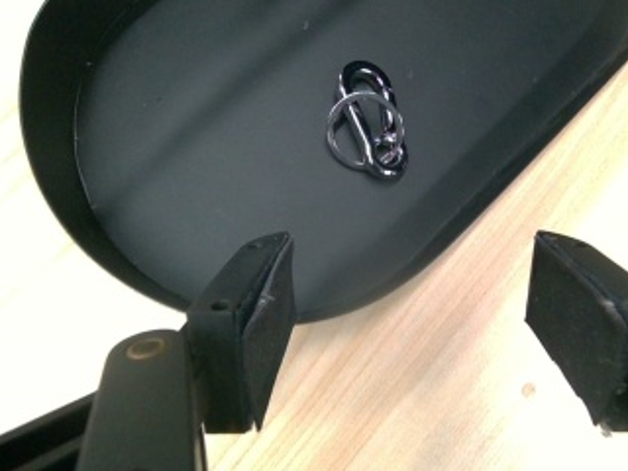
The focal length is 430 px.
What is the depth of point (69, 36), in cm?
14.8
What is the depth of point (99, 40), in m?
0.16
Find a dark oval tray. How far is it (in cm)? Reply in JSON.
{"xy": [179, 89], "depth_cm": 16.7}
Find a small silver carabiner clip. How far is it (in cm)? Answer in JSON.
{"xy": [383, 154], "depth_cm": 17.5}
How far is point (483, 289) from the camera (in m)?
0.18
